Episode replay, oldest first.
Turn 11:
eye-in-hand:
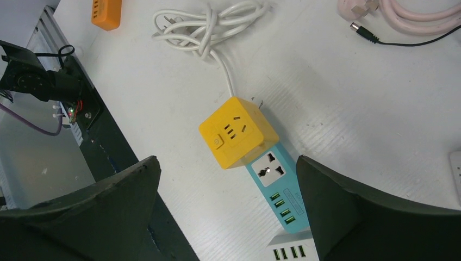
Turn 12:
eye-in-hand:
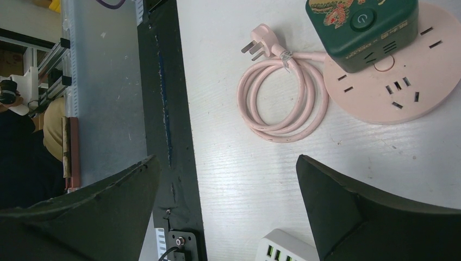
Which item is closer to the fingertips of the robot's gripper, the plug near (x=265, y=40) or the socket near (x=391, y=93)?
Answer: the socket
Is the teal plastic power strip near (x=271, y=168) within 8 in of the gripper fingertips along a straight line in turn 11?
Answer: yes
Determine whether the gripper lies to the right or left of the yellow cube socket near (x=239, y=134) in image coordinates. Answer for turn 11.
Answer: left
